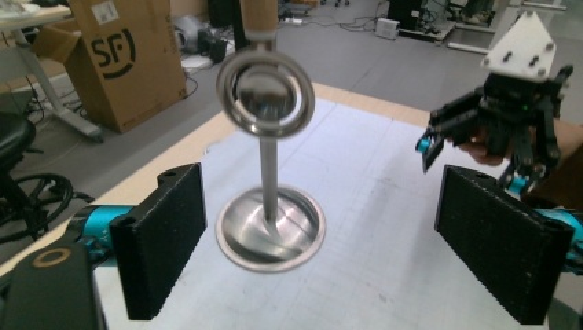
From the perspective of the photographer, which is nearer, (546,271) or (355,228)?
(546,271)

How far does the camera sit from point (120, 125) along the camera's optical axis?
5.205 ft

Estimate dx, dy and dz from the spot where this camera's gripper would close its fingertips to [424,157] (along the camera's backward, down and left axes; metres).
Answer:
(-0.210, -0.016, -0.134)

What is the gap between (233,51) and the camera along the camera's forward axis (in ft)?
8.094

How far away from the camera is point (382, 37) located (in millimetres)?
2828

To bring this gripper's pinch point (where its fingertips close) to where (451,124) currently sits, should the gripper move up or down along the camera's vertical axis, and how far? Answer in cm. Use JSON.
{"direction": "up", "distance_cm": 5.2}

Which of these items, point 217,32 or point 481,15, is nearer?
point 217,32

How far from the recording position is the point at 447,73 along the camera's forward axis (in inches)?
88.80

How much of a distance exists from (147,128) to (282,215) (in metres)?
1.489

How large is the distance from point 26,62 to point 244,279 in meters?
1.776

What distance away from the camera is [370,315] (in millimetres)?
321

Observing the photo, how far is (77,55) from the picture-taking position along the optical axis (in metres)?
1.377

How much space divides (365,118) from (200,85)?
1691 millimetres

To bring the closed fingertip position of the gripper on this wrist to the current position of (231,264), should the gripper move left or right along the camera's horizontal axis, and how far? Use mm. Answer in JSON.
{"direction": "left", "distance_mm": 83}

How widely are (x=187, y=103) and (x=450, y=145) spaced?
1.652 meters

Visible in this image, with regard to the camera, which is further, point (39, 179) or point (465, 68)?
point (465, 68)

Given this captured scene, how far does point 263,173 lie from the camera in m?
0.343

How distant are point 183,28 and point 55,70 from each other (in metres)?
0.953

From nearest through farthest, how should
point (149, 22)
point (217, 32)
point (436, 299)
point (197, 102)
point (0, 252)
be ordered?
point (436, 299), point (0, 252), point (149, 22), point (197, 102), point (217, 32)

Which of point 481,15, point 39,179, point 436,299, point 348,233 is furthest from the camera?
point 481,15

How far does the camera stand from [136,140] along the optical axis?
1.569 meters

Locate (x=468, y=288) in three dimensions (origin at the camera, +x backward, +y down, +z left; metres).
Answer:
(-0.347, 0.144, -0.206)

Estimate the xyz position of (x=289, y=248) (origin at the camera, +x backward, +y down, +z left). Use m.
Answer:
(-0.378, 0.105, 0.003)

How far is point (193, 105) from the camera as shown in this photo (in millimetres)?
1857

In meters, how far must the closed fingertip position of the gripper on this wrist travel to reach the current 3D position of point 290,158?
0.400

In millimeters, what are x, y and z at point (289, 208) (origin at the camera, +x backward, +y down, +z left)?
(-424, 61, 3)

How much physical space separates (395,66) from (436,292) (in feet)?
7.495
